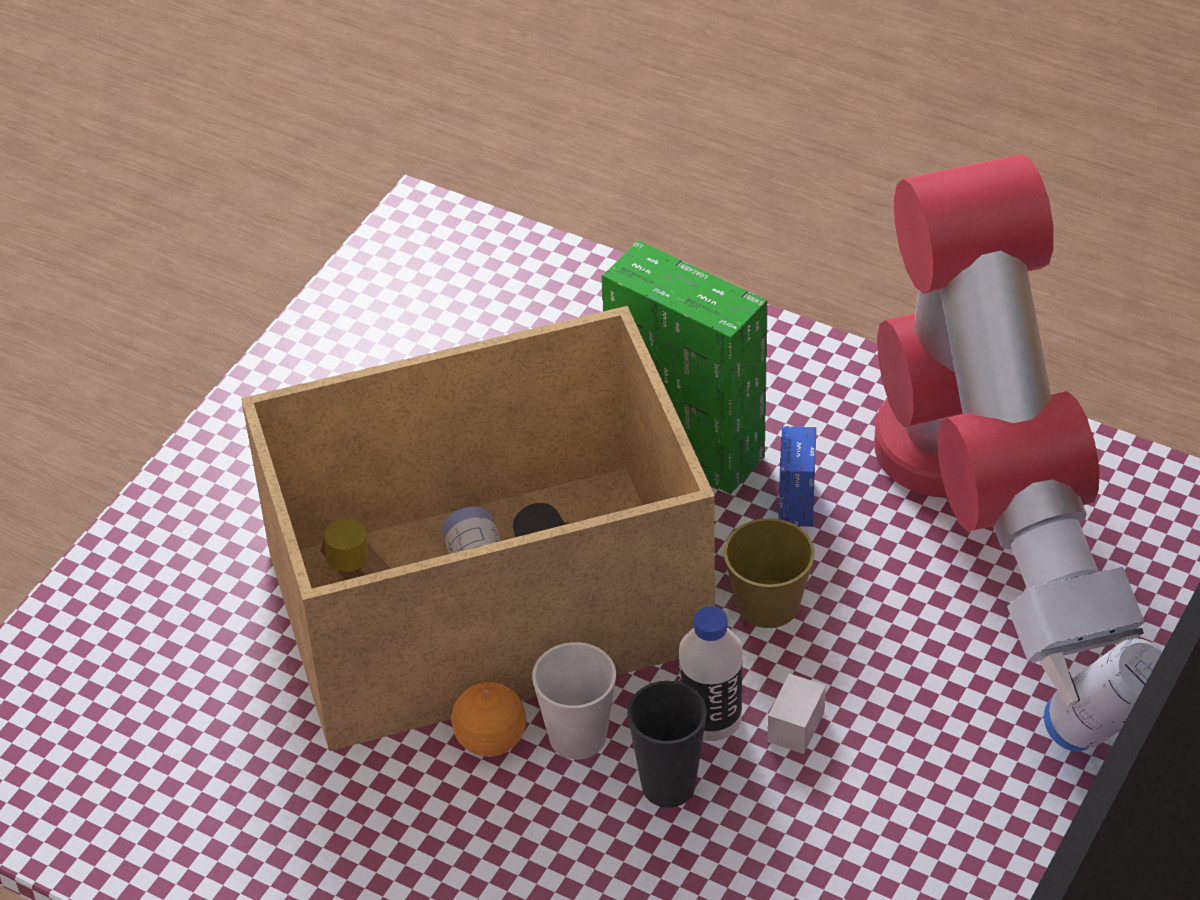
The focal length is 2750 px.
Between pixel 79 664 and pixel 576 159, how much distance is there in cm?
208.2

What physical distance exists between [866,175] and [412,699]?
2.161 metres

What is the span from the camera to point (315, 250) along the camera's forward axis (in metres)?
4.429

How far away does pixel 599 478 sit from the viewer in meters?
2.789

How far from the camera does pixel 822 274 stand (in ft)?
14.281

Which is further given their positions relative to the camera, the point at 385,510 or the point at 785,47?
the point at 785,47

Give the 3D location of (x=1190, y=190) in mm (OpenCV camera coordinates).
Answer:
(957, -420, 4460)

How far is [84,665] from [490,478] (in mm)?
437

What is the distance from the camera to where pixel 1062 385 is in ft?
13.681

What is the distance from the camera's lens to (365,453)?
266.8 centimetres

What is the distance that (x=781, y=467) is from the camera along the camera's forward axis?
2.685 meters

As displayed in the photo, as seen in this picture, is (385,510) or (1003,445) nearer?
(1003,445)

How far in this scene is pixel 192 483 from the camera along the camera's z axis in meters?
2.807

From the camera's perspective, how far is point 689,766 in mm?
2468

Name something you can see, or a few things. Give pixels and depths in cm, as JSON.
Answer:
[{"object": "bottle", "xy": [714, 671], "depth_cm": 248.9}, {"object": "cylinder", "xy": [346, 545], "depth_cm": 260.6}]

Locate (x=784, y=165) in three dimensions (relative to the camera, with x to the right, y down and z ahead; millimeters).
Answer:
(304, -469, 4533)

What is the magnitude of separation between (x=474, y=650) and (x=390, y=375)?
0.278 meters

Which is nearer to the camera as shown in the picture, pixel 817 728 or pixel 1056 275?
pixel 817 728
